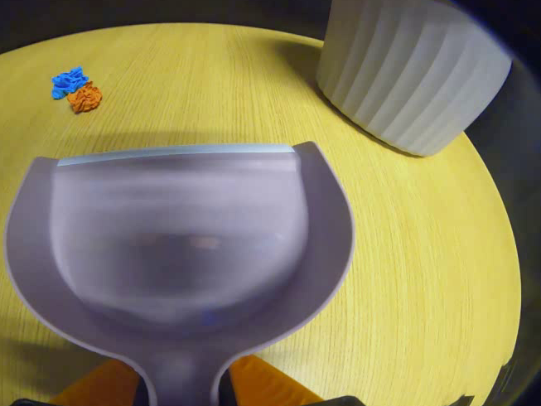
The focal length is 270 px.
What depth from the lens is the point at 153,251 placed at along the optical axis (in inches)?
5.62

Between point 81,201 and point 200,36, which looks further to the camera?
point 200,36

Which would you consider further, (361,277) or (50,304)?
(361,277)

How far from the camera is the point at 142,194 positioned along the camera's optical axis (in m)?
0.157

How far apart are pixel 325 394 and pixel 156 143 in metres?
0.238

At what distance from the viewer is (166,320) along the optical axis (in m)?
0.124

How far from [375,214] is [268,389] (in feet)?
0.554

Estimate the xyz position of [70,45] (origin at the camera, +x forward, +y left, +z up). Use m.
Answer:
(0.272, 0.285, 0.319)

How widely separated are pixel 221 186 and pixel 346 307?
12.4 centimetres

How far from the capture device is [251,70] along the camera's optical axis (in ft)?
0.943

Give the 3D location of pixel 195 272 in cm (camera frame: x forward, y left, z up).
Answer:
(14.4, 4.2, -4.6)

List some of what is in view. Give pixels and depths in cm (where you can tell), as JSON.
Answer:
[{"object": "dustpan", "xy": [177, 242], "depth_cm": 15.0}, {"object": "bin", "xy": [403, 60]}]

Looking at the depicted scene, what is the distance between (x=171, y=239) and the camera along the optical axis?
0.490 feet

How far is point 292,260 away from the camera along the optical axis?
0.163 metres

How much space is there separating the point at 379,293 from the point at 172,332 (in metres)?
0.144

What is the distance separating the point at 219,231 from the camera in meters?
0.159

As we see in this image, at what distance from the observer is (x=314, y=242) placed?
16.5 centimetres

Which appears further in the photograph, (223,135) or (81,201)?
(223,135)
